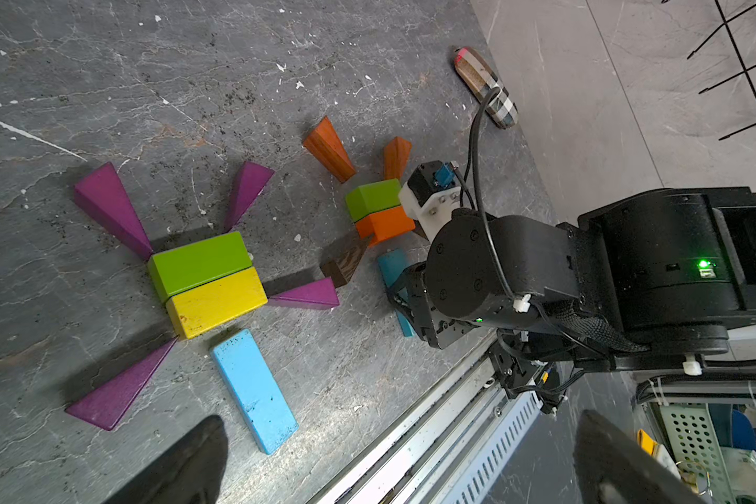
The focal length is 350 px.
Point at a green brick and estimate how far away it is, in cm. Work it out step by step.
Location: (184, 268)
Edge pixels: (190, 244), (206, 283)
Apparent size = √((206 − 190)² + (283 − 244)²) = 42 px
Physical size ≈ 2.8 cm
Depth = focal length × physical size / apparent size = 350 × 2.8 / 42 = 23.3 cm
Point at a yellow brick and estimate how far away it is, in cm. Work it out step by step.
Location: (226, 298)
Edge pixels: (208, 282), (225, 322)
Apparent size = √((225 − 208)² + (322 − 282)²) = 43 px
Physical size ≈ 3.0 cm
Depth = focal length × physical size / apparent size = 350 × 3.0 / 43 = 24.4 cm
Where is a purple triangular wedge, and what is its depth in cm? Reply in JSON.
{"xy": [104, 407], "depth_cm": 20.2}
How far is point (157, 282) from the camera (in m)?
0.244
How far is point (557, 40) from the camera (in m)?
0.699
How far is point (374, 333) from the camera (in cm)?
36.6
